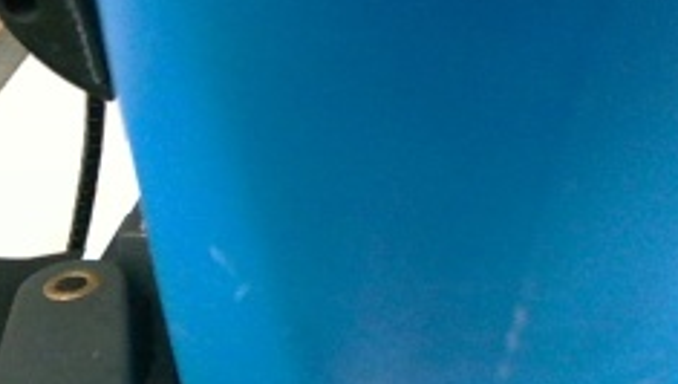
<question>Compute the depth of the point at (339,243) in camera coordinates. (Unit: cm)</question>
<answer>4.9 cm</answer>
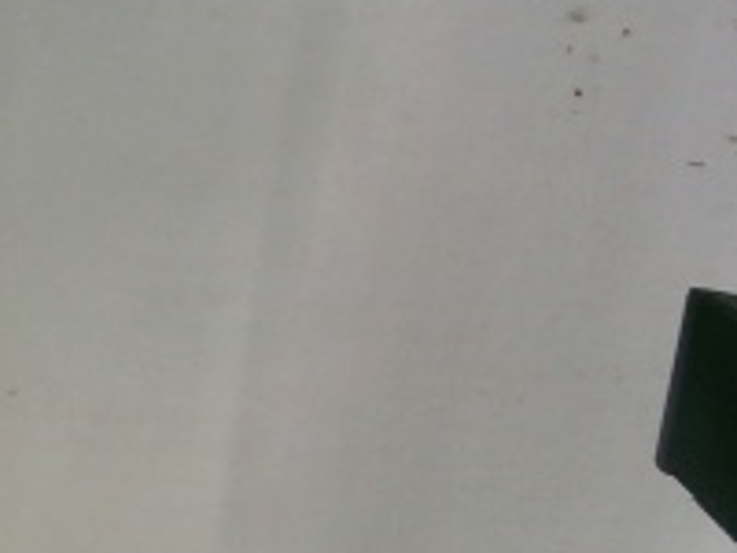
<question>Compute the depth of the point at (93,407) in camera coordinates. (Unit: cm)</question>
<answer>25.2 cm</answer>
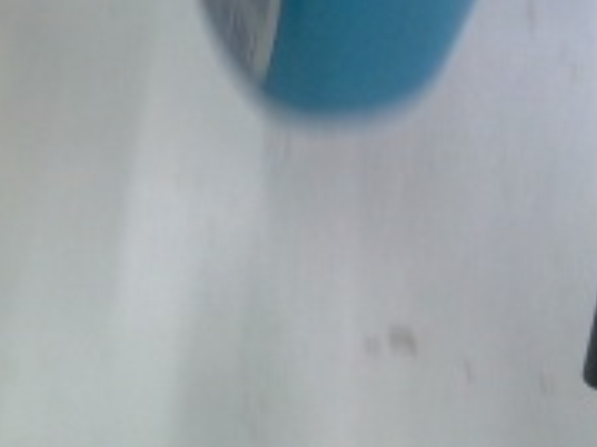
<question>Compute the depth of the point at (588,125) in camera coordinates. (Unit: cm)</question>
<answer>27.8 cm</answer>
